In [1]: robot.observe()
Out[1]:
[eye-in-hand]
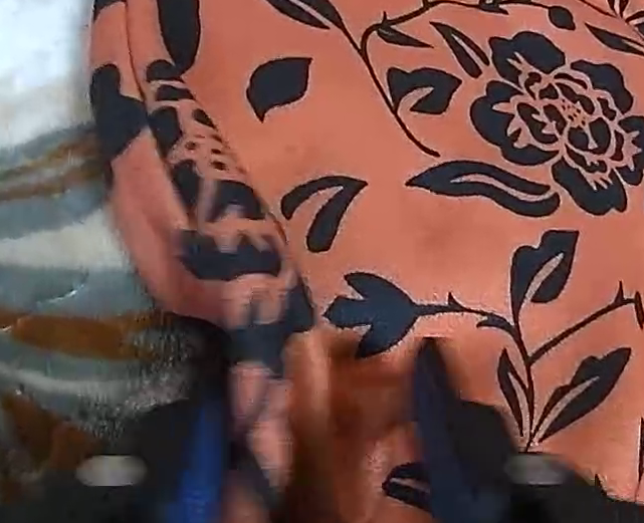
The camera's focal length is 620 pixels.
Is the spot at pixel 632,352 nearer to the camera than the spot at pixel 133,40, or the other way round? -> The spot at pixel 133,40
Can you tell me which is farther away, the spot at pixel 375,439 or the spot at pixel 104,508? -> The spot at pixel 375,439
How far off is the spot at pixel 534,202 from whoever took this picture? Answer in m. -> 0.167 m
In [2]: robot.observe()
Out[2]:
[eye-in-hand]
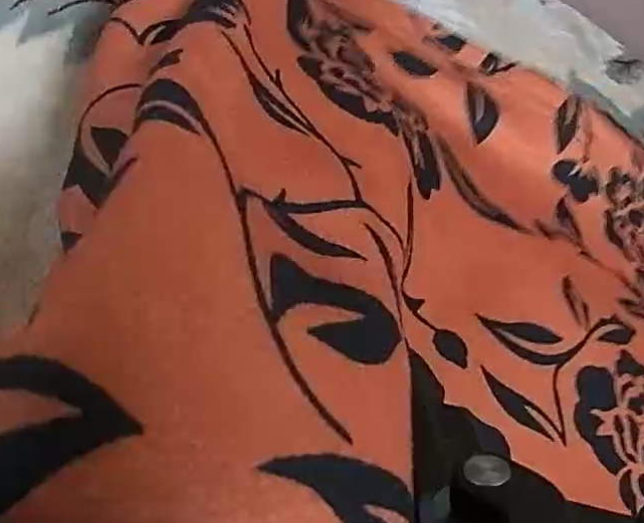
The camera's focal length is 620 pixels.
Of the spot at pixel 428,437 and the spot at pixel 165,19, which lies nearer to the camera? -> The spot at pixel 428,437
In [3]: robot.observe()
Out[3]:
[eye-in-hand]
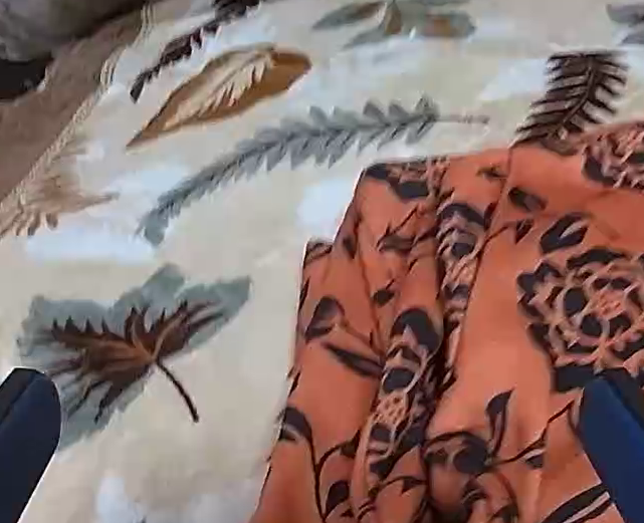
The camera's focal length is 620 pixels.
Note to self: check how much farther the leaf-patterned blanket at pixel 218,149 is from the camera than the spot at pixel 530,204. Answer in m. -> 0.184 m
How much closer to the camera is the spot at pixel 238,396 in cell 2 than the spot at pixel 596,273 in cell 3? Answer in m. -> 0.158 m
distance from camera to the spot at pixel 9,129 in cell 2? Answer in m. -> 0.160 m
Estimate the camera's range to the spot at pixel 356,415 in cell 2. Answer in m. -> 0.078 m
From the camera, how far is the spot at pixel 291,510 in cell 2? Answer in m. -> 0.061 m
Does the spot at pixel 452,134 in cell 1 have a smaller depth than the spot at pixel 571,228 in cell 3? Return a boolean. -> True
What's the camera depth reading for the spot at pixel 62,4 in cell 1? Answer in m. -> 0.146 m
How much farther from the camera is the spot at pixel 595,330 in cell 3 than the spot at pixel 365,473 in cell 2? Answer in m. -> 0.141 m
